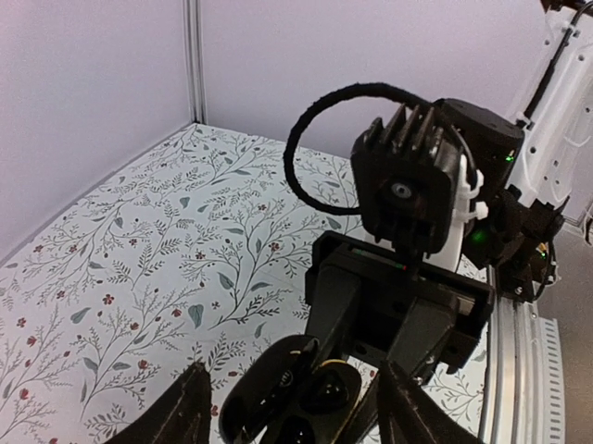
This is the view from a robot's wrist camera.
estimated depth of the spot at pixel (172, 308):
36 centimetres
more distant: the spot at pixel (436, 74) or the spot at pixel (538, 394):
The spot at pixel (436, 74)
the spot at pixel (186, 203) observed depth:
51 centimetres
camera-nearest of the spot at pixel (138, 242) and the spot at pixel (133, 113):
The spot at pixel (138, 242)
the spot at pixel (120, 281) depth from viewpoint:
38 centimetres
